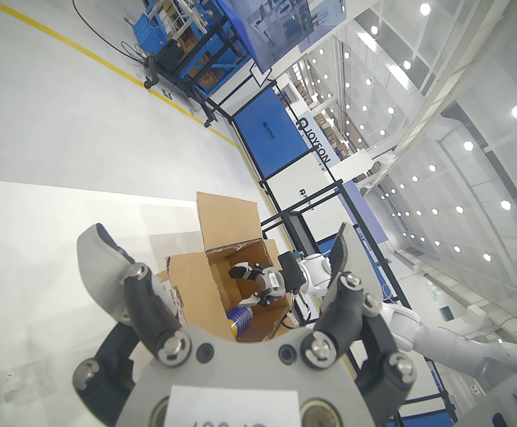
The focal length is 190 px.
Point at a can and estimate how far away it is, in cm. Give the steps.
Position in the image: (239, 316)
Endpoints: (236, 307), (245, 328)
Size in the image = sqrt((245 - 236)**2 + (328 - 307)**2) = 23 px
Physical size ~ 5.8 cm
Depth = focal length * physical size / size in the image = 190 * 5.8 / 23 = 47.9 cm
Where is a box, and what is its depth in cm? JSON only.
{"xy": [202, 282], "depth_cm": 32.3}
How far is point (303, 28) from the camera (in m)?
2.359
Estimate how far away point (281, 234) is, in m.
3.289
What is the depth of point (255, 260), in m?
0.650
